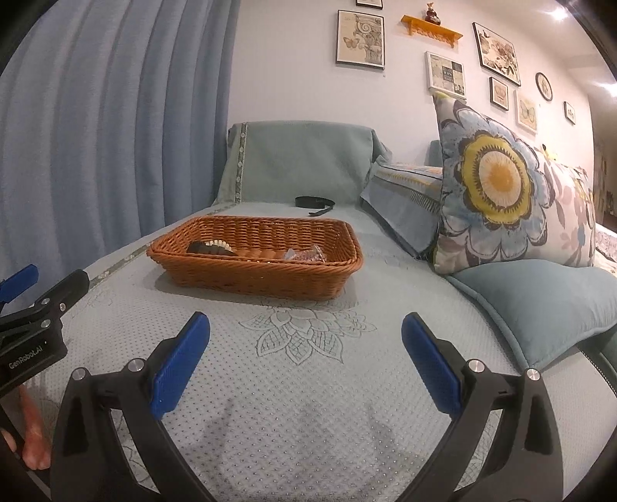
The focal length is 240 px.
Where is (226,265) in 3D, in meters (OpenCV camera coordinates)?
(-0.090, 0.017, 0.255)

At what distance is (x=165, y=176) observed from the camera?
0.774 m

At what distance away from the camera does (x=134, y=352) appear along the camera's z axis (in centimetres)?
17.8

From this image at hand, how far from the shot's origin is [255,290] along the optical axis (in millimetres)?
296

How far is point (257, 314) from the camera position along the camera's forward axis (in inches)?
10.40

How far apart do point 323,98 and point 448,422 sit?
1.480 m

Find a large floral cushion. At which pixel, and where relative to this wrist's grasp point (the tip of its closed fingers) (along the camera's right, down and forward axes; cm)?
(498, 193), offset (34.3, -14.0, 18.9)

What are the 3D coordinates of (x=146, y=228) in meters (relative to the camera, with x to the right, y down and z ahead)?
(-0.583, -0.081, 0.715)

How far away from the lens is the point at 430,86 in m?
1.084

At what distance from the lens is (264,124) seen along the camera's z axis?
1144 millimetres

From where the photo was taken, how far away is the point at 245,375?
17.9 cm

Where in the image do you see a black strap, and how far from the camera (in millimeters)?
[314, 203], 1065 millimeters

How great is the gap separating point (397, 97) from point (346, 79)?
0.326 metres

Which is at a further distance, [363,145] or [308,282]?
[363,145]

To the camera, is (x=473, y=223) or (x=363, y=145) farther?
(x=363, y=145)

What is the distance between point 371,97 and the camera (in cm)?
117.2

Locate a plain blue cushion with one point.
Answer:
(540, 301)

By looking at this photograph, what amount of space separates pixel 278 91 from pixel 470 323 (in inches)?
57.10

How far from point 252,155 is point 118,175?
74.5 centimetres

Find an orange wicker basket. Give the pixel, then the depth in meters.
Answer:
(255,276), 0.277 meters

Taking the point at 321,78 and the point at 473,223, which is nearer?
the point at 473,223
